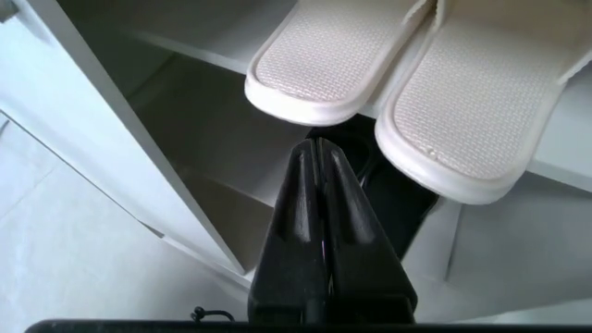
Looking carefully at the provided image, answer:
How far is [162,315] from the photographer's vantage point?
70.4 cm

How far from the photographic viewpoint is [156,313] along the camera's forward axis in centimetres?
69.5

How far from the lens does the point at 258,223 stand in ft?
2.160

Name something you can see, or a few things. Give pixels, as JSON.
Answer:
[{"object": "white slippers", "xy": [406, 83]}]
